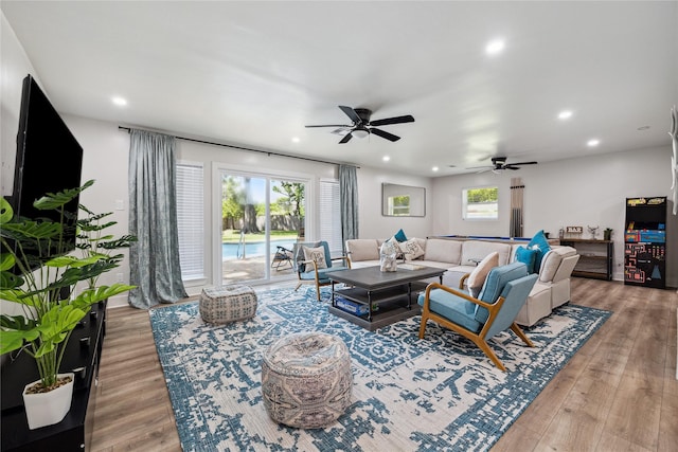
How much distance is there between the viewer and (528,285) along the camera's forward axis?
8.16ft

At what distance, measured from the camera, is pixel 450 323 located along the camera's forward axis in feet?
8.65

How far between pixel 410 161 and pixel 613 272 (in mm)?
4687

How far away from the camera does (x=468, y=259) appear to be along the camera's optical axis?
17.1ft

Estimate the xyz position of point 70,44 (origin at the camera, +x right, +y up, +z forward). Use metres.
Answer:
(-2.13, 1.44, 2.29)

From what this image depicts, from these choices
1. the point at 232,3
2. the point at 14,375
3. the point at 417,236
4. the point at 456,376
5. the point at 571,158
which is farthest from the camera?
the point at 417,236

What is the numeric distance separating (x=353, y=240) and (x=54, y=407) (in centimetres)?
491

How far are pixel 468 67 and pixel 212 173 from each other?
13.3ft

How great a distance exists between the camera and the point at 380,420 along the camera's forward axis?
1764 millimetres

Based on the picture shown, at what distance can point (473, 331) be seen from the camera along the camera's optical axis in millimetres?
2480

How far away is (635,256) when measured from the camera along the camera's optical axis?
529 cm

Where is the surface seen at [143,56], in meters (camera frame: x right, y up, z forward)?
(-1.66, 1.44, 2.46)

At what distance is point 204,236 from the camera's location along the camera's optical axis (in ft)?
15.8

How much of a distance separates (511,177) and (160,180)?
771 cm

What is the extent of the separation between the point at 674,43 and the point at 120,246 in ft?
15.5

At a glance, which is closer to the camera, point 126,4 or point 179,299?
point 126,4

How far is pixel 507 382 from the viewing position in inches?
85.0

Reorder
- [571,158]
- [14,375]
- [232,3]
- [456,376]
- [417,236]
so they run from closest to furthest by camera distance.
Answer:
[14,375], [232,3], [456,376], [571,158], [417,236]

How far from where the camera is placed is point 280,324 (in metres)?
3.36

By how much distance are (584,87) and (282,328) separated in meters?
4.10

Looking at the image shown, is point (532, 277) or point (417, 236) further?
point (417, 236)

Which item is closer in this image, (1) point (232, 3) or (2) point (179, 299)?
(1) point (232, 3)

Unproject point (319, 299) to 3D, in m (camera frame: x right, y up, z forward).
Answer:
(-0.29, -1.09, 4.32)
